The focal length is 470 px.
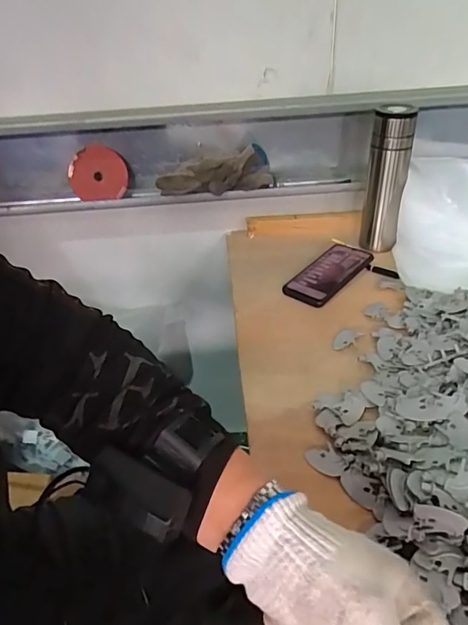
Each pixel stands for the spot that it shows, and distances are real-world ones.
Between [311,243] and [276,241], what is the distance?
6.6cm

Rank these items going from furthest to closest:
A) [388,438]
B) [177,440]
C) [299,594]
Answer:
[388,438] > [177,440] > [299,594]

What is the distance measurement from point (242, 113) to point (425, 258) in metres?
0.383

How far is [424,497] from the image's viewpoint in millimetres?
421

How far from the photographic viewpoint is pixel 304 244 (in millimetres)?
873

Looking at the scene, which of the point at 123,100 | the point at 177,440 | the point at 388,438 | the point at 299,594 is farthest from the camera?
the point at 123,100

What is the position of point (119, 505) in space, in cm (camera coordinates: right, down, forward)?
(-7.2, 12.1, 29.3)

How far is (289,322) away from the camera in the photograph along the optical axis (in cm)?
68.9

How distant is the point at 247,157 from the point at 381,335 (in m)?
0.383

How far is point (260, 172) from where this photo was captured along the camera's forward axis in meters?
0.835

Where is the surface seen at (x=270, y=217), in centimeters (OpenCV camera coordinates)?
(6.9, -18.1, 89.3)

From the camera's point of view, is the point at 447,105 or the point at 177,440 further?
the point at 447,105

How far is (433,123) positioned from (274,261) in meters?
0.401

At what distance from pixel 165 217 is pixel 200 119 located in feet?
0.629

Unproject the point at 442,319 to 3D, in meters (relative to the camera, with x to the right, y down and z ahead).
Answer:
(0.290, 0.010, 0.652)

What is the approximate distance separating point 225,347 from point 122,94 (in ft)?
1.791

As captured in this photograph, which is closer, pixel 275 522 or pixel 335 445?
pixel 275 522

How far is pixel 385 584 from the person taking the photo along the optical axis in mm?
264

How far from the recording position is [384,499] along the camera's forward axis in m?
0.449

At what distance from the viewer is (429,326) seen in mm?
643

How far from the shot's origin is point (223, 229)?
907 mm

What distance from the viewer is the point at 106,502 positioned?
0.983 feet

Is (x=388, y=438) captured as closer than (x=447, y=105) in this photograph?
Yes
